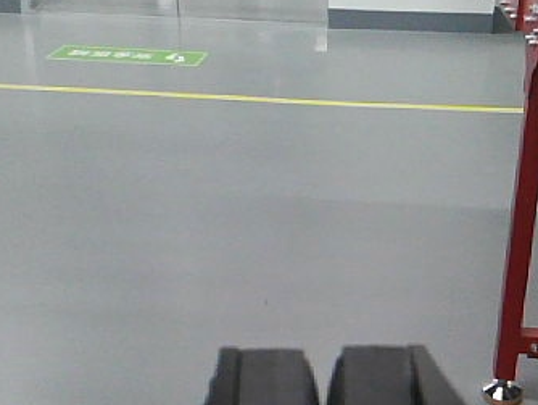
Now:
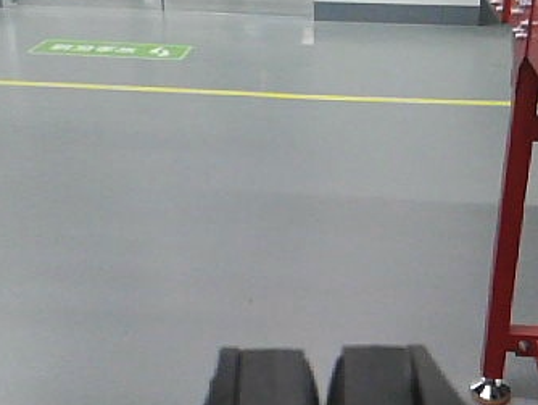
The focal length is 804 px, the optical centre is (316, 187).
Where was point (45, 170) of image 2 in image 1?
[64, 173]
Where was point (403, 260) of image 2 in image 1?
[416, 264]
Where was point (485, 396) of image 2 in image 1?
[497, 397]
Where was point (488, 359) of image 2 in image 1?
[500, 360]
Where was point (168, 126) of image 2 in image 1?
[183, 131]
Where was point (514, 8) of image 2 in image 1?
[527, 16]
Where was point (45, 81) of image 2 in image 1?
[63, 86]
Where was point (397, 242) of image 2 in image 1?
[409, 247]
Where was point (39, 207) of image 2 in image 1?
[57, 209]
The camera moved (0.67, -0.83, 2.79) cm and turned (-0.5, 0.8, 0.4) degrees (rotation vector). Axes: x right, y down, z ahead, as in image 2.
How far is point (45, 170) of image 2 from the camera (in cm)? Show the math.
Same point in image 1: (64, 173)
Lens distortion: small
Corrected for the turn = (64, 173) rotated by (0.5, -0.8, -0.4) degrees = (51, 168)
Parallax in x = 51 - 45 = 6 px, too small to triangulate
Depth by eye ≈ 248.8 cm
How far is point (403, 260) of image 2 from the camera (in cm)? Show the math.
Same point in image 1: (416, 264)
Lens distortion: small
Corrected for the turn = (416, 264) rotated by (0.5, -0.8, -0.4) degrees = (405, 256)
Parallax in y = 256 - 260 = -4 px, too small to triangulate
Depth by eye ≈ 201.7 cm
